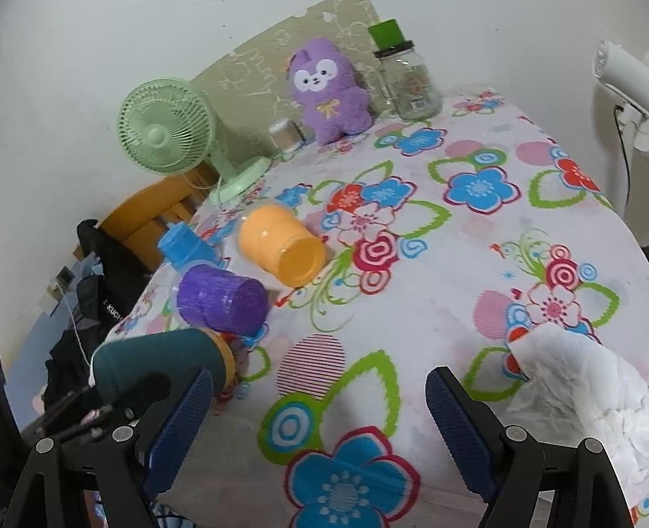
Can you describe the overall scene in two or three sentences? A table covered with a colourful flower-patterned cloth stands against a pale wall, with several coloured cups lying on their sides along its left part. Farther back are a pale green fan, a purple plush toy and a clear jar with a green top, while a crumpled white cloth or tissue lies on the right. Dark gripper fingers reach in from the bottom of the view.
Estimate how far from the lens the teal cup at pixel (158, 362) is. Looks like 7.0 inches.
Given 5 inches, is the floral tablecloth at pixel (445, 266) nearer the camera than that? No.
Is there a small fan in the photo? Yes, there is.
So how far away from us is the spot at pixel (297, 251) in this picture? The depth is 10.8 inches.
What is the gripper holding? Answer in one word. Nothing
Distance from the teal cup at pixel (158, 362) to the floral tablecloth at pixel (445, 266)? Roughly 8.9 inches.
